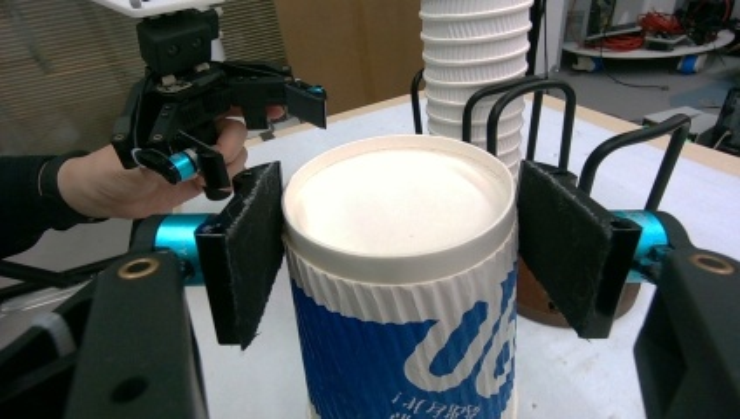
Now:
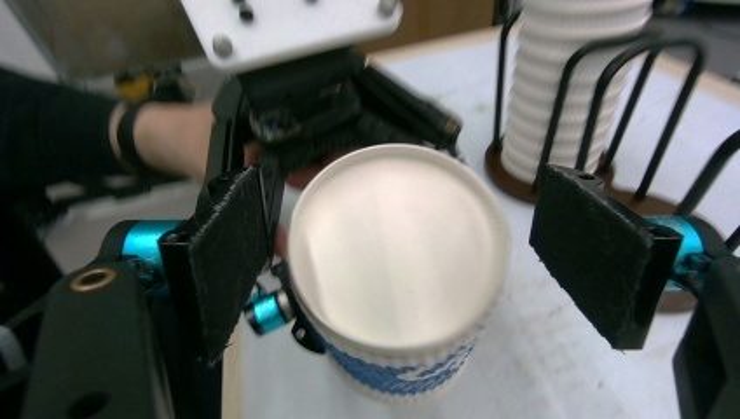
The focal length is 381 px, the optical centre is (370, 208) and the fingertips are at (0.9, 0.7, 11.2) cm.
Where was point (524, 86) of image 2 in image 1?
[437, 131]
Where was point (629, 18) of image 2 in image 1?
[511, 67]
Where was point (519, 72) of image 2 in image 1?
[431, 120]
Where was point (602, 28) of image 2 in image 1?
[491, 77]
